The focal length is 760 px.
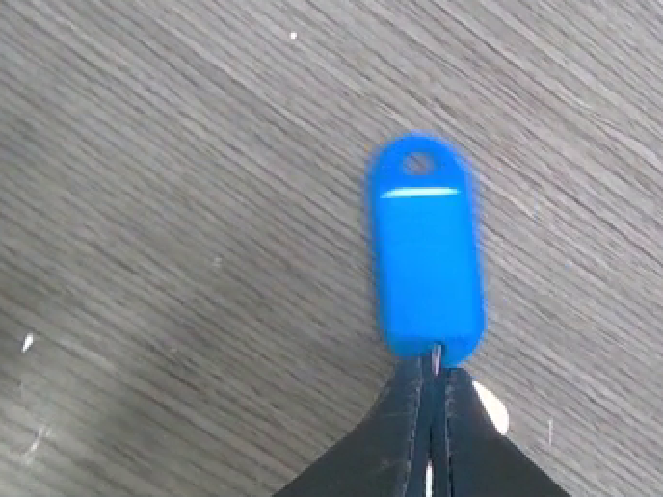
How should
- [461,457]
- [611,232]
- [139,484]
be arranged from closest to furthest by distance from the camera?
[461,457]
[139,484]
[611,232]

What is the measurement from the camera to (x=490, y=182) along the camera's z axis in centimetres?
16.2

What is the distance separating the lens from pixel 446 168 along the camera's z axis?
15.7 cm

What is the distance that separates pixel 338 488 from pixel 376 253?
7.5 cm

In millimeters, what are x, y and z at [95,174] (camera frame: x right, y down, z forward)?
(-44, -14, 150)

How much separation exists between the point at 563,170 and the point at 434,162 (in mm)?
31

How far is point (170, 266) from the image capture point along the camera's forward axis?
15.0cm

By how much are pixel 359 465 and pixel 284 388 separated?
0.192 ft

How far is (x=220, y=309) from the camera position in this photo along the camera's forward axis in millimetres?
150

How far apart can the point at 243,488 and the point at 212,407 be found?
0.017 meters

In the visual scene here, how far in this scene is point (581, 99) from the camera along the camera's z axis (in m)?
0.168

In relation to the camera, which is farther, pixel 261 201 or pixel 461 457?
pixel 261 201

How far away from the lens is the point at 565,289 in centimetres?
16.2

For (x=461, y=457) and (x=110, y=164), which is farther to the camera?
(x=110, y=164)

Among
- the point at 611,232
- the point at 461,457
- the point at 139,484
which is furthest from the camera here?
the point at 611,232

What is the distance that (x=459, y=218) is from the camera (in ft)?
0.502

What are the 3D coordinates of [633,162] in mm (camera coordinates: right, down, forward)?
(70, -20, 168)

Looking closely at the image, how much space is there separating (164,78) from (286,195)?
32mm

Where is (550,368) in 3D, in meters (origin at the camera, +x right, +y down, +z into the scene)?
(0.048, 0.026, 0.159)

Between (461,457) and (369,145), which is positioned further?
(369,145)

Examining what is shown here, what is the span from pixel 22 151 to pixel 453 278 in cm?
8.4

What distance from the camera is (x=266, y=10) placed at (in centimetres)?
16.0

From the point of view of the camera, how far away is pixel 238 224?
153mm
